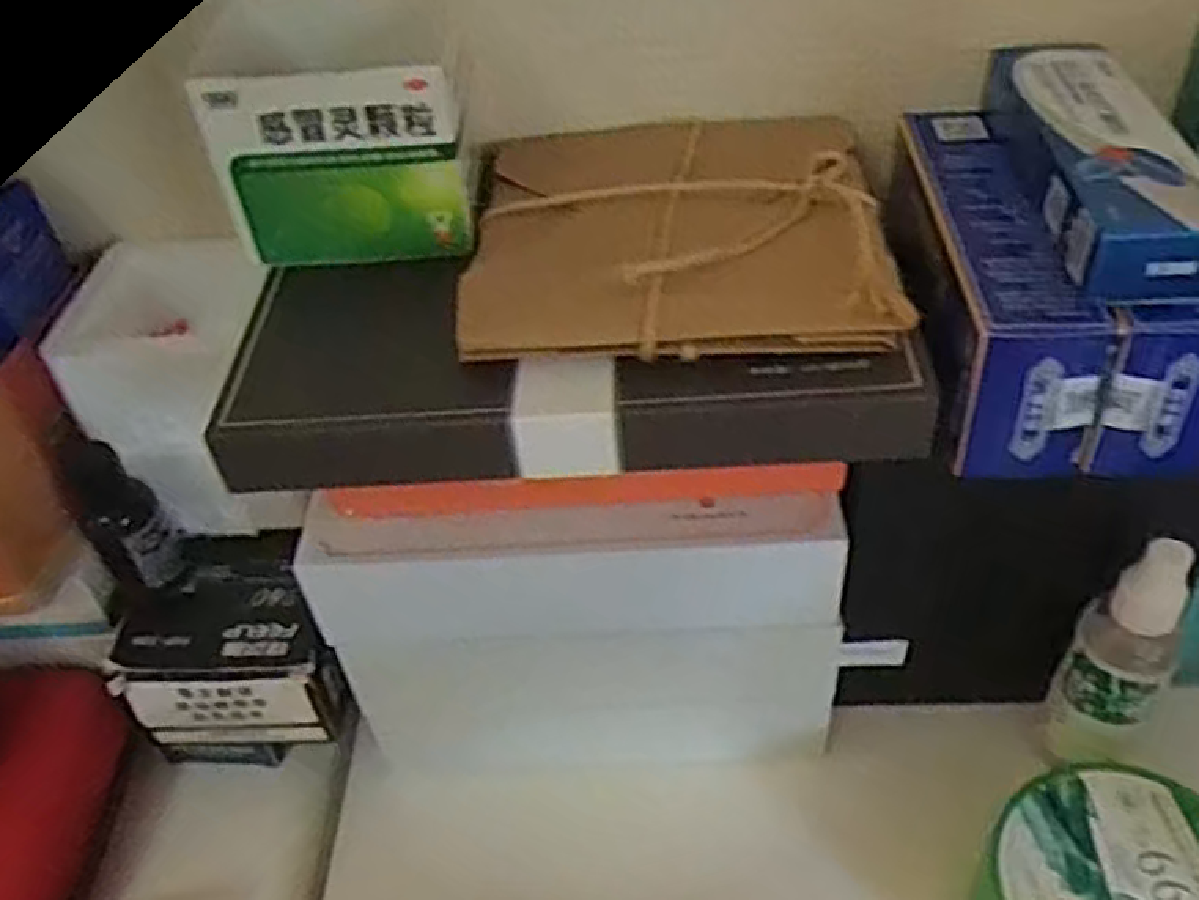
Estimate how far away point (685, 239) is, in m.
0.36
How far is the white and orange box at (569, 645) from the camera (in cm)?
42.2
